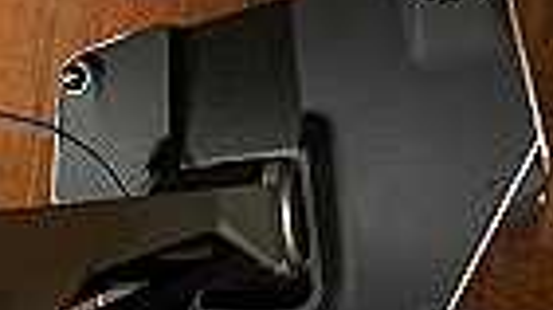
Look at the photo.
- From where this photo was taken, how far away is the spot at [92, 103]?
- 540 mm.
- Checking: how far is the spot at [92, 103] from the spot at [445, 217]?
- 509 mm.
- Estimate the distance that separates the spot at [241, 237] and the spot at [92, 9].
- 883 mm.
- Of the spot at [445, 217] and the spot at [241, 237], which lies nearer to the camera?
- The spot at [241, 237].
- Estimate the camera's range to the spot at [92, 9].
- 902 mm.
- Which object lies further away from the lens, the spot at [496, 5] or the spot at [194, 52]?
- The spot at [194, 52].
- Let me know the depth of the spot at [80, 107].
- 547 mm.
